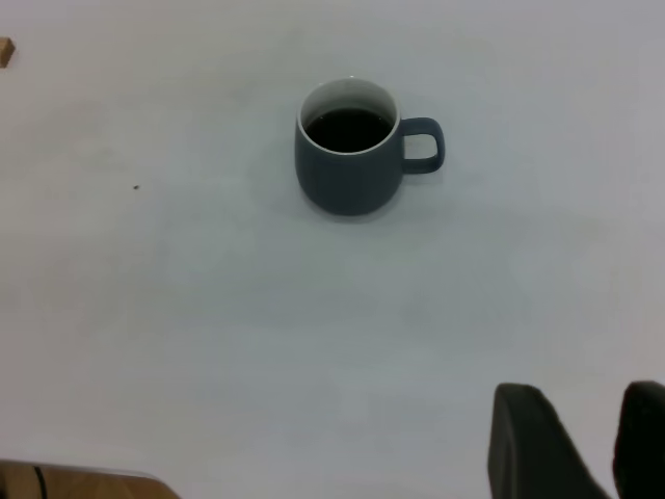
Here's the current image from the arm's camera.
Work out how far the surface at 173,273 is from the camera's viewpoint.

54.4 cm

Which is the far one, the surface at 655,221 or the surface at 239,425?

the surface at 655,221

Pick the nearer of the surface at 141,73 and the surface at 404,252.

the surface at 404,252

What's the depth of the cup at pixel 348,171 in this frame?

50.1 cm

